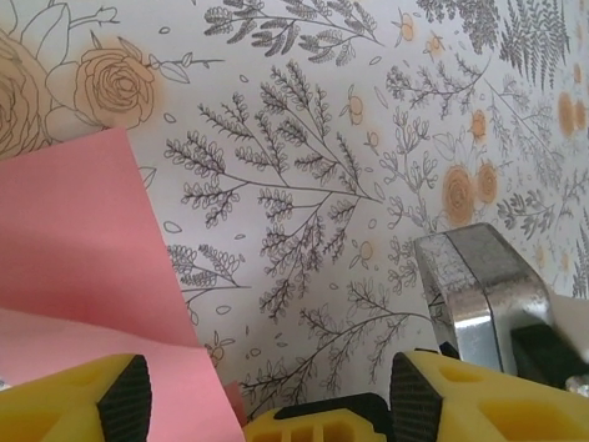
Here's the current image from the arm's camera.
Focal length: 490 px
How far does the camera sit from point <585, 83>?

0.493 meters

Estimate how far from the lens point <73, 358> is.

0.136 meters

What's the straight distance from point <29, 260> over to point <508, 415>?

0.117 meters

